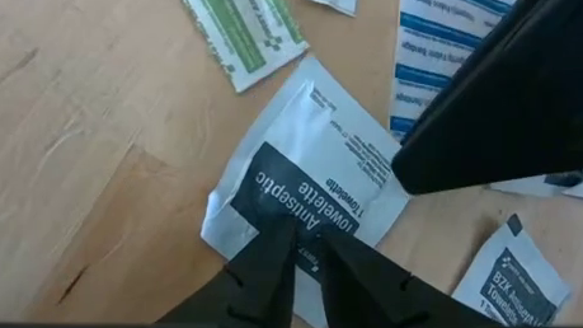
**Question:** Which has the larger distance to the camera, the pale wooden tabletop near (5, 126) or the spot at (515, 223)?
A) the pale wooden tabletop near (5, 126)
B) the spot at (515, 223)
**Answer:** B) the spot at (515, 223)

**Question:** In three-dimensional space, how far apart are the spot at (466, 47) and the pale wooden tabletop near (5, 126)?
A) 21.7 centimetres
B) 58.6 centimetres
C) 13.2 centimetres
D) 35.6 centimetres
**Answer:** C) 13.2 centimetres

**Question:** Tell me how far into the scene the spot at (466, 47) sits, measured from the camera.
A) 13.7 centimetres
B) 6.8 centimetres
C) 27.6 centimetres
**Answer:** A) 13.7 centimetres

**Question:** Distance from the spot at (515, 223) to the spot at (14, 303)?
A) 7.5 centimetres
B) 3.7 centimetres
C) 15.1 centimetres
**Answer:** C) 15.1 centimetres

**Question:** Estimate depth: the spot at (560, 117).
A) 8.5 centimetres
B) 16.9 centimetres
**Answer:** A) 8.5 centimetres

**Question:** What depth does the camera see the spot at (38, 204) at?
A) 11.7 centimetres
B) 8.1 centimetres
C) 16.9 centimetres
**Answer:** B) 8.1 centimetres

